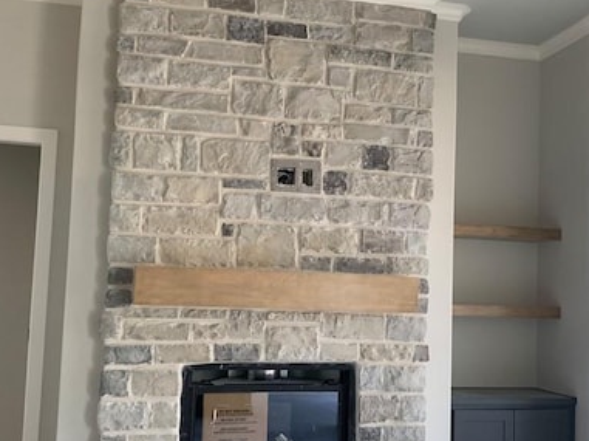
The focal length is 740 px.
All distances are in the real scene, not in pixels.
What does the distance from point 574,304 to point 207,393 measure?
2104 mm

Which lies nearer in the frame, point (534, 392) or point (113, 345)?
point (113, 345)

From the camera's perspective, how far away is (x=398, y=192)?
3782mm

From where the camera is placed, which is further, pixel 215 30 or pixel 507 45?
pixel 507 45

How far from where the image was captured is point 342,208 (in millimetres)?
3709

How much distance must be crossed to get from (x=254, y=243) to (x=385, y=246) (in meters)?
0.68

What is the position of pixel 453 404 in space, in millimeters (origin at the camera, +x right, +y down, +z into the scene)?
(846, 977, 3851)

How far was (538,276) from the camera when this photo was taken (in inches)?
177

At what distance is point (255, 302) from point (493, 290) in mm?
1729

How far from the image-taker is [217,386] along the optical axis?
3.53m

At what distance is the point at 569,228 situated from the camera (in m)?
4.18

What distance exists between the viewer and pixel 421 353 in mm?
3719

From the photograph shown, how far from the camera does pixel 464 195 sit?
14.7 feet

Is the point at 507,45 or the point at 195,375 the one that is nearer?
the point at 195,375

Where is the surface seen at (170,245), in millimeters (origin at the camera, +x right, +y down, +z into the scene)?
(-583, 118, 3522)

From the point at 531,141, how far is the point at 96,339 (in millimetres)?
2847

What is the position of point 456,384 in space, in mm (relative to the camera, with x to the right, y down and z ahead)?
(968, 977, 4326)

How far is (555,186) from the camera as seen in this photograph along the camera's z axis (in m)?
4.36

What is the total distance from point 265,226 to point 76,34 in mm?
1499

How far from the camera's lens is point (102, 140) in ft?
11.9

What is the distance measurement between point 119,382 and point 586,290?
2.51 metres
